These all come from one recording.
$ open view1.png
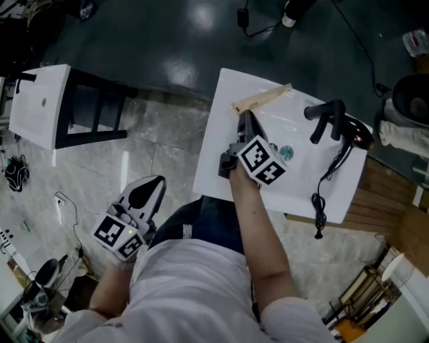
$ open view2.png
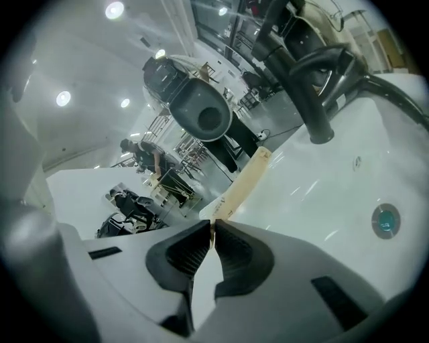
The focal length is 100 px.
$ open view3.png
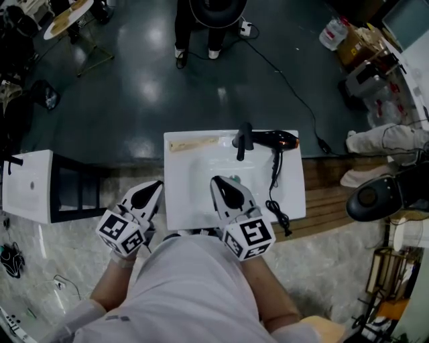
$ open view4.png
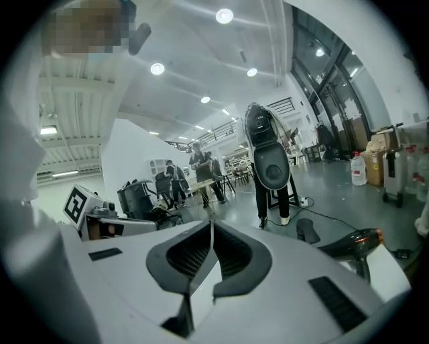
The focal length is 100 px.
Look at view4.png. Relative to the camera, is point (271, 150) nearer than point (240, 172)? yes
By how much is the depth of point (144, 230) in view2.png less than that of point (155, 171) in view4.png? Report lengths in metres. 2.36 meters
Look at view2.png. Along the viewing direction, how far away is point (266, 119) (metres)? about 1.85 meters
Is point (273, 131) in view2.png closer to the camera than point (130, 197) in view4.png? yes
